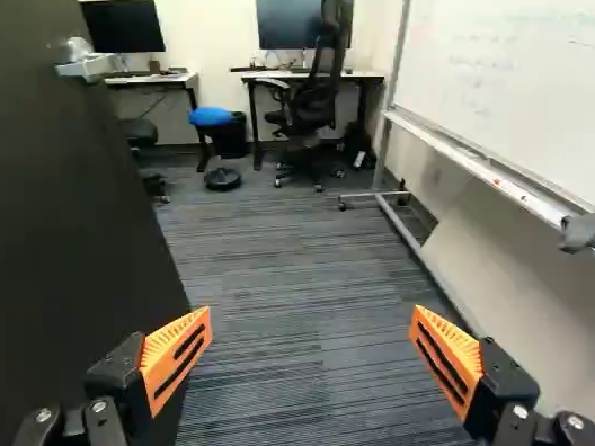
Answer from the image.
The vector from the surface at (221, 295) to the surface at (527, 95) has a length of 143.7 cm.
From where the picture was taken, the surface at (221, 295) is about 137.8 cm away.
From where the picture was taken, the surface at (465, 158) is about 104.5 cm away.
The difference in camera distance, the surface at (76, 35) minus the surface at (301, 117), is -158.3 cm.
